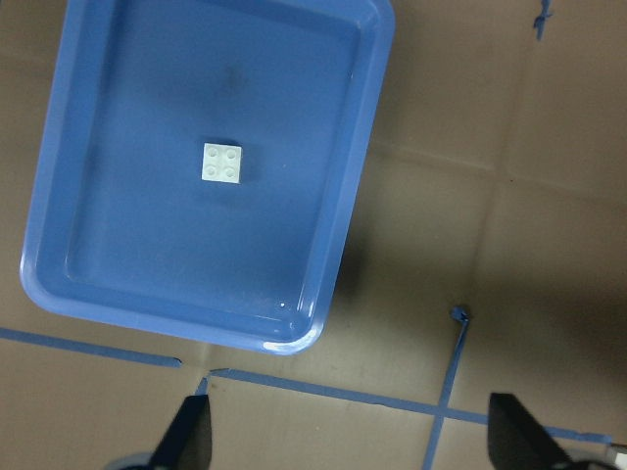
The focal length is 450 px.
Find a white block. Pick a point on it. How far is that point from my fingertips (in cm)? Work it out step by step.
Where the fingertips would meet: pixel (351, 399), depth ≈ 16.0 cm
White block: pixel (222, 159), depth ≈ 39.5 cm
Forward = object depth - fingertip depth = 39.5 - 16.0 = 23.5 cm
Right of the fingertips ≈ -9.3 cm
Down from the fingertips ≈ -12.5 cm
Total distance = √(forward² + right² + down²) = √(23.5² + (-9.3)² + (-12.5)²) = 28.2 cm
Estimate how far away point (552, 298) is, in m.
0.456
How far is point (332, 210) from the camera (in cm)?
40.7
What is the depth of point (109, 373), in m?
0.427
